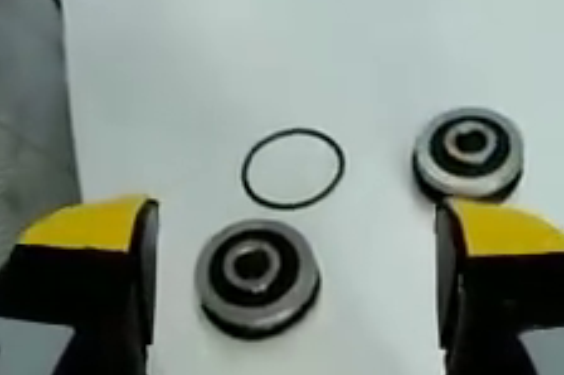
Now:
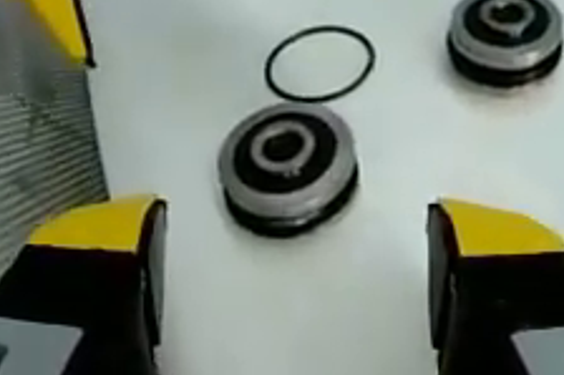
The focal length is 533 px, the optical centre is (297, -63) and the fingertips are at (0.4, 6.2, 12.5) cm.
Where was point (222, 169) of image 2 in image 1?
[199, 279]
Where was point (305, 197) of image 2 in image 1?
[272, 310]
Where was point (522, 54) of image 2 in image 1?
[483, 183]
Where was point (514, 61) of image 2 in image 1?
[475, 189]
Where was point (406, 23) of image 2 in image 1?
[377, 131]
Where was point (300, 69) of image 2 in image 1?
[274, 172]
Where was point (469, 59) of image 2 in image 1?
[432, 185]
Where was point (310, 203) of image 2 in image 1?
[276, 315]
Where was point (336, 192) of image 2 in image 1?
[299, 305]
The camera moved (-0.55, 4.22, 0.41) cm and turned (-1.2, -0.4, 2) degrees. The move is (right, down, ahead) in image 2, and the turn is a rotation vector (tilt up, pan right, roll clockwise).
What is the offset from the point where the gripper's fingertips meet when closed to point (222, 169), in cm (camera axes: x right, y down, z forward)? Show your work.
In image 1: (199, 279)
Lens distortion: too large to triangulate
Depth ≈ 14.8 cm
Right of the camera ≈ -2.2 cm
Down from the camera ≈ 7.0 cm
Offset = (right, down, depth) - fingertips = (-2.2, 7.0, 14.8) - (0.4, 6.2, 12.5) = (-2.6, 0.8, 2.3) cm
Is that point where the fingertips would close? no
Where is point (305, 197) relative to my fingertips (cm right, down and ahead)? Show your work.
In image 1: (272, 310)
Lens distortion: too large to triangulate
Depth ≈ 13.4 cm
Right of the camera ≈ 0.2 cm
Down from the camera ≈ 7.1 cm
Offset = (right, down, depth) - fingertips = (0.2, 7.1, 13.4) - (0.4, 6.2, 12.5) = (-0.2, 0.9, 0.9) cm
Is that point where the fingertips would close? maybe
